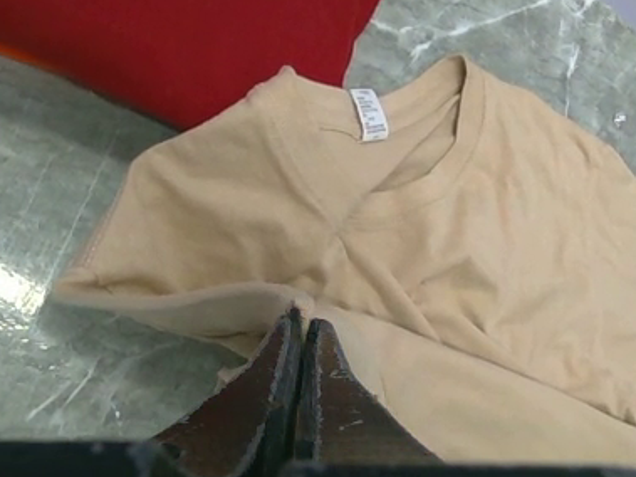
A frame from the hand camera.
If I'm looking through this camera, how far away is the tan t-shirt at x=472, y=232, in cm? 40.3 centimetres
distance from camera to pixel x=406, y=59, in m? 0.429 metres
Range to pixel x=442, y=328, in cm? 38.6 centimetres
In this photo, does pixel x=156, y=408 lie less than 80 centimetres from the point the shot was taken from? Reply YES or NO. YES
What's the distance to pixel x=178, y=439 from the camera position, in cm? 8.1 centimetres
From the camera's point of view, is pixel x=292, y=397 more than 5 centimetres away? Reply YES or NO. YES
